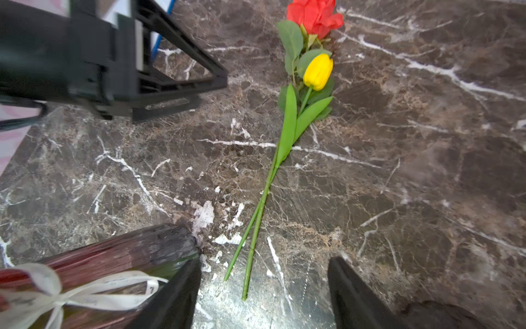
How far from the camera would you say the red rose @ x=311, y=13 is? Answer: roughly 27.0 cm
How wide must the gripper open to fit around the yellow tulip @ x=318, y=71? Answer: roughly 3.3 cm
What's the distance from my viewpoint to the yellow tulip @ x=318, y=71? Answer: roughly 25.7 cm
